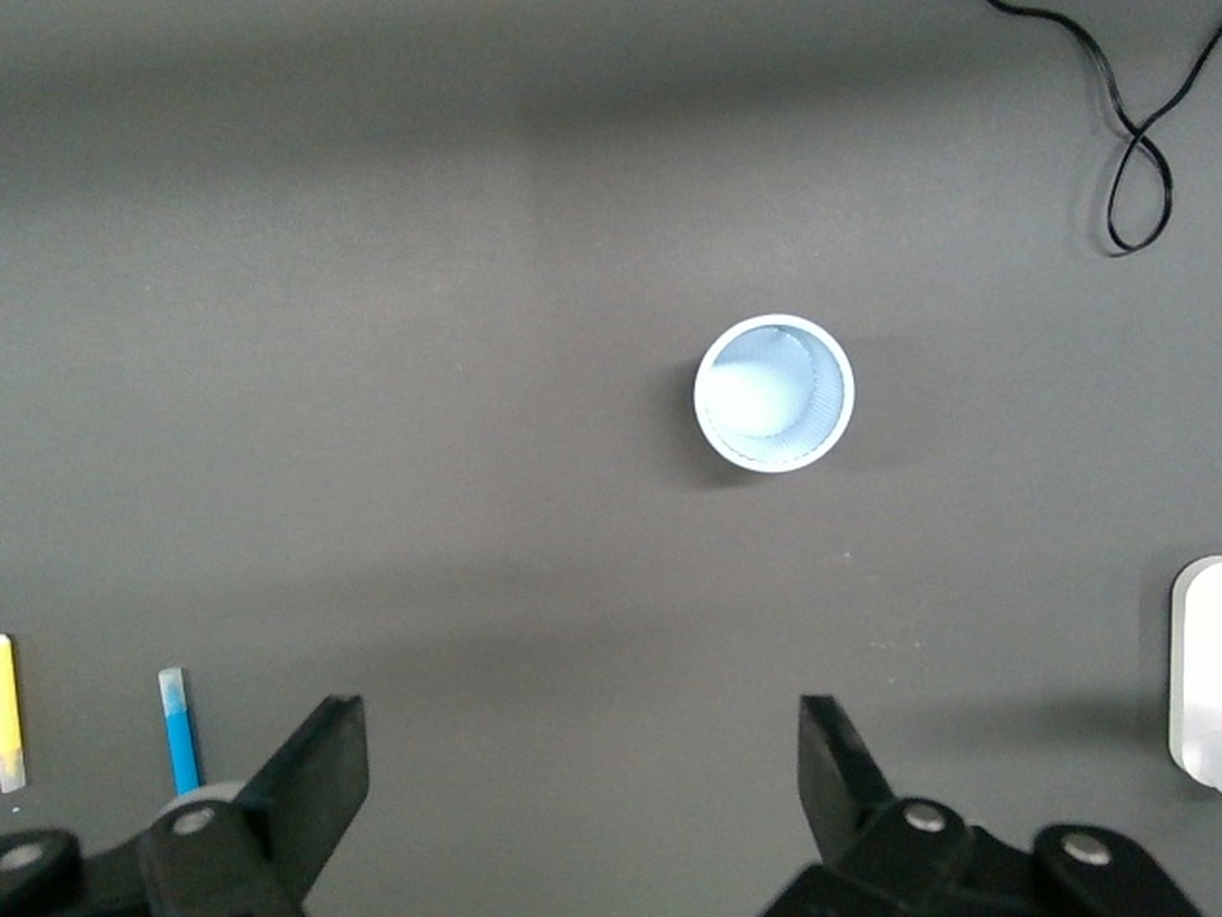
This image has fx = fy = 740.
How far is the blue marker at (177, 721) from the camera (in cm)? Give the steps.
Real size ≈ 10.2 cm
Edges: (170, 670), (188, 791)
Apparent size = √((188 − 170)² + (791 − 670)²) = 122 px
Depth = focal length × real size / apparent size = 740 × 10.2 / 122 = 61.9 cm
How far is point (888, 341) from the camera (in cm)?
51.0
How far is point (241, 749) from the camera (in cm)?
59.7
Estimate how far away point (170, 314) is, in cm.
54.3
